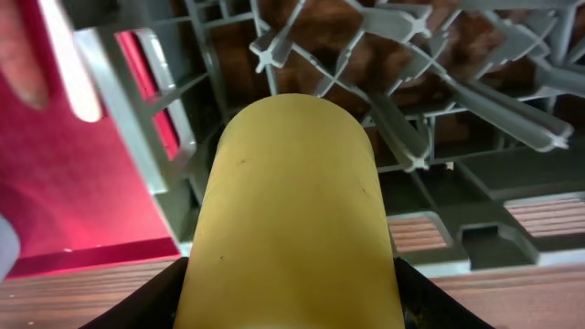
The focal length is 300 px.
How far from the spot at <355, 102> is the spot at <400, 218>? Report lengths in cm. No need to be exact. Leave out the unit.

8

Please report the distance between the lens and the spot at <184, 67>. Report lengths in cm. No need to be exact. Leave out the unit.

17

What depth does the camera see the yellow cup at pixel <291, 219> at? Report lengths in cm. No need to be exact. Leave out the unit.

7

